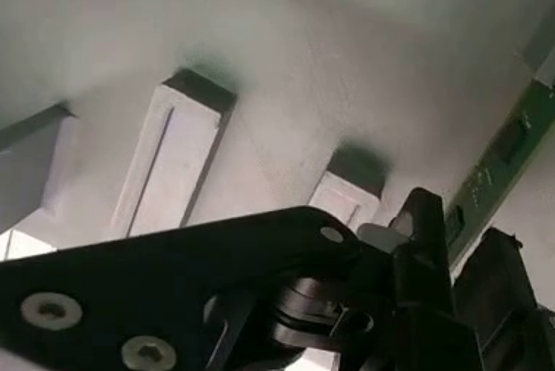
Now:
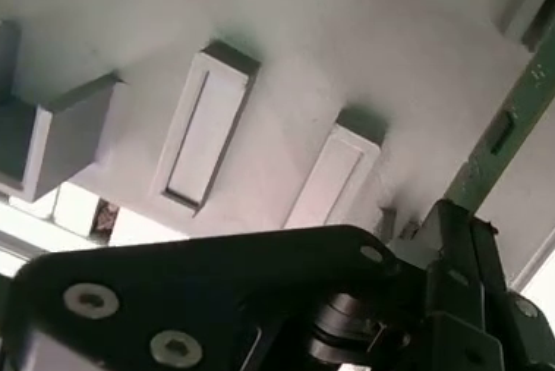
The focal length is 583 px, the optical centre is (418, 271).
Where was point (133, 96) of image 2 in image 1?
[86, 131]
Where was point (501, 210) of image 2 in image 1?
hidden
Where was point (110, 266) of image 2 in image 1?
on the gripper
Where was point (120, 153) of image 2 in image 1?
[72, 197]
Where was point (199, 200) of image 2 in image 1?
hidden
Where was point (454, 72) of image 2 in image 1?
[471, 111]
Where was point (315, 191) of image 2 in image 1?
hidden
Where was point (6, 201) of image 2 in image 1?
out of view
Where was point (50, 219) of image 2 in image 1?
out of view
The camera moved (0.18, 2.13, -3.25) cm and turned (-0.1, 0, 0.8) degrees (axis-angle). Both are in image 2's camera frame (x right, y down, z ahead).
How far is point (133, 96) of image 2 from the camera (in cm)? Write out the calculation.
In image 1: (86, 131)
Lens distortion: small
Without the rotation = (86, 131) rotated by (0.1, 0, -0.8) degrees = (84, 135)
Shift in x = 84 - 133 = -49 px
Pixels from centre = 84 - 418 = -334 px
Depth = (focal length · move right - pixels from centre · move ahead) / shift = (583 · 0.18 - (-334) · (-3.25)) / (-49) = (104.94 - 1085.5) / (-49) = -980.56 / (-49) = 20.0 cm
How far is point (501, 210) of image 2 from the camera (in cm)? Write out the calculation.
In image 1: hidden, so can't triangulate
Estimated depth ≈ 22.0 cm
